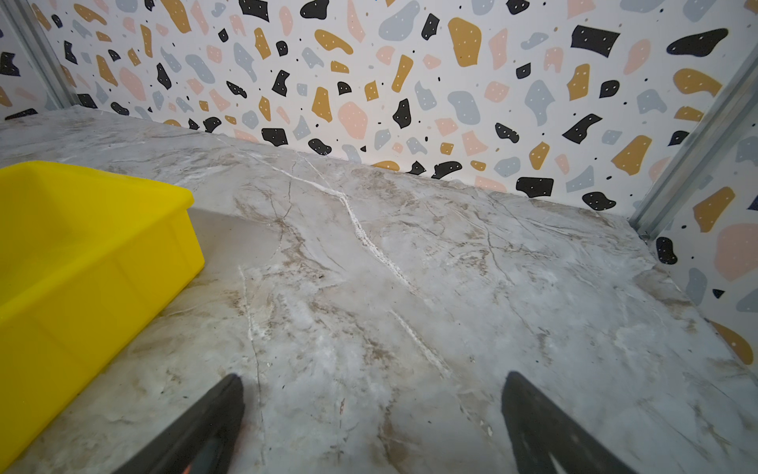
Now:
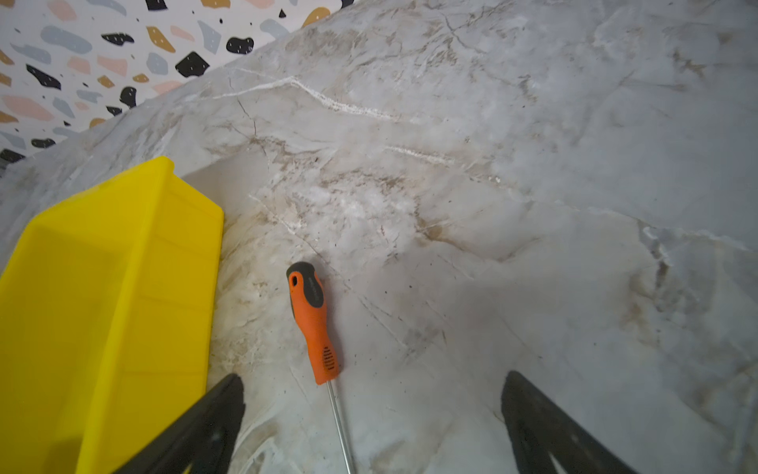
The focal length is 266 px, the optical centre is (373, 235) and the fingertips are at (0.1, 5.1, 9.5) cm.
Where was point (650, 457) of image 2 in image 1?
out of view
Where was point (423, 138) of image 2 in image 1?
[429, 326]
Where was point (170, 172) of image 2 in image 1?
[185, 206]
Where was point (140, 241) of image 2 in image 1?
[99, 249]
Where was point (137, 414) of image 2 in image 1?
out of view
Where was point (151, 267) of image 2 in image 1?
[78, 286]
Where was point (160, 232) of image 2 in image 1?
[122, 256]
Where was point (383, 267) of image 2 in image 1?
[318, 460]
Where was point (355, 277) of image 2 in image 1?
[279, 451]
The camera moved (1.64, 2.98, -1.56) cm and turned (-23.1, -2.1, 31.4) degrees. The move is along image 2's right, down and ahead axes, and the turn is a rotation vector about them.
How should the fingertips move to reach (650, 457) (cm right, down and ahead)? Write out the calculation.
Match in image 1: out of view, so can't triangulate
Depth by eye: about 12.9 cm
Right of the camera: about 13.5 cm
Down from the camera: about 10.1 cm
Offset = (right, down, depth) - fingertips = (13.5, 10.1, 12.9) - (0.1, 5.1, 9.5) = (13.4, 5.0, 3.4) cm
If I closed now, would that point be between the fingertips? no
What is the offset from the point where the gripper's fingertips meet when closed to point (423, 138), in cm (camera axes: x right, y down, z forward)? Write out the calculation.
Match in image 1: (429, 326)
Lens distortion: small, but non-square pixels can throw off triangulation
Depth by eye: about 25.1 cm
Right of the camera: about 4.7 cm
Down from the camera: about -8.6 cm
Offset = (right, down, depth) - fingertips = (4.7, -8.6, 25.1) - (0.1, 5.1, 9.5) = (4.6, -13.7, 15.6) cm
If I closed now, would that point be between the fingertips? no
